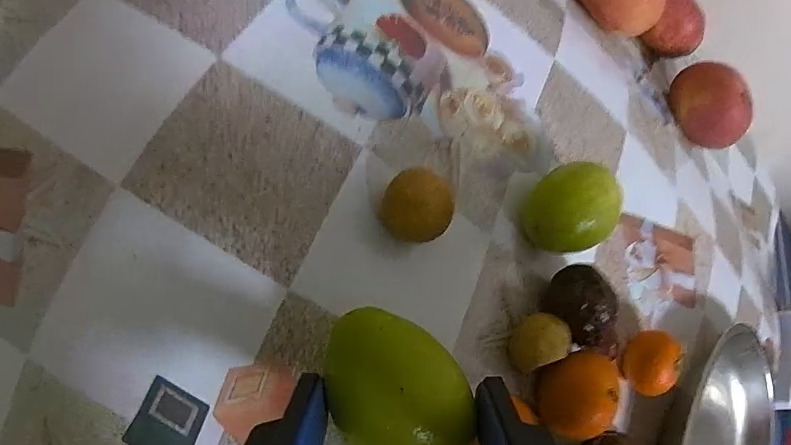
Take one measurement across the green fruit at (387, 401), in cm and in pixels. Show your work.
Actual size ≈ 3.5 cm
Opposite edges: (341, 432), (453, 359)
Apparent size = sqrt((453 - 341)^2 + (432 - 359)^2) = 134 px
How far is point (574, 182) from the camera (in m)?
0.174
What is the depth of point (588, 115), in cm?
23.2
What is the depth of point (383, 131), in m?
0.172
